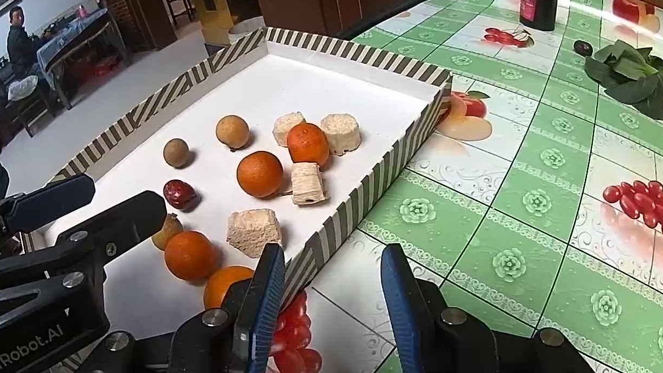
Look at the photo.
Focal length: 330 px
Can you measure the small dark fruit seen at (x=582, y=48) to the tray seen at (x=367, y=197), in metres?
About 0.360 m.
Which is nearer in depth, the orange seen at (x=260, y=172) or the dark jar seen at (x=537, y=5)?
The orange.
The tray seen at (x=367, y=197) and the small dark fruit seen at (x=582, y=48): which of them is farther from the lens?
The small dark fruit.
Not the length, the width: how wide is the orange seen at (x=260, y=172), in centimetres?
About 3.2 cm.
